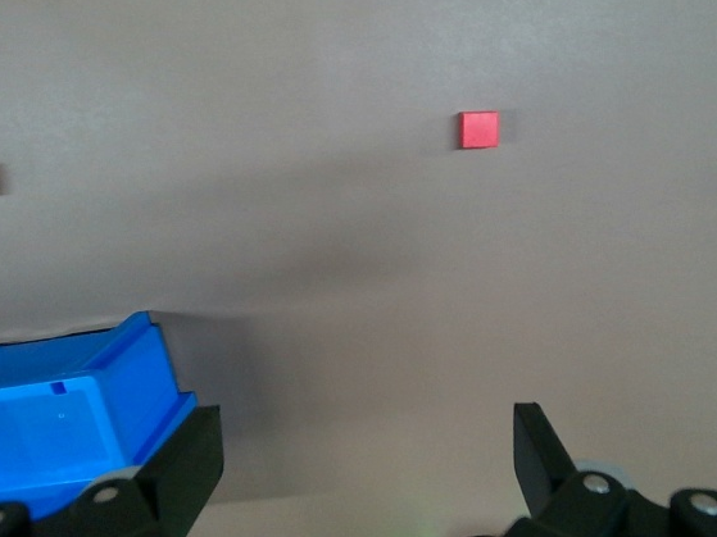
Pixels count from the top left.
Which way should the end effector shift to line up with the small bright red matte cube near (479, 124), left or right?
Right!
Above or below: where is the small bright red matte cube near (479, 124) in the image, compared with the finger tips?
In the image, the small bright red matte cube near (479, 124) is above the finger tips.
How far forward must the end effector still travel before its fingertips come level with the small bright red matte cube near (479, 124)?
The small bright red matte cube near (479, 124) is 35.6 centimetres ahead.
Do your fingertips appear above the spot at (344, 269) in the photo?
No.
